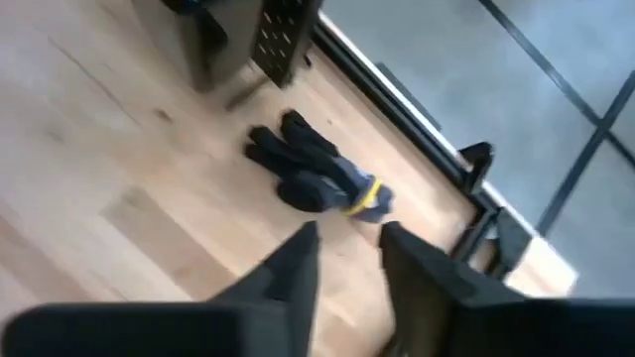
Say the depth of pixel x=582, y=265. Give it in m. 1.552 metres
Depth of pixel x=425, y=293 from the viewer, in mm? 69 millimetres
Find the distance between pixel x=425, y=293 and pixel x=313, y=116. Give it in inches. 13.8 inches
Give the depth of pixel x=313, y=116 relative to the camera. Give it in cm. 40.3 centimetres
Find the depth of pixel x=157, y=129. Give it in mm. 352 millimetres
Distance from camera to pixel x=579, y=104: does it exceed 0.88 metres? Yes
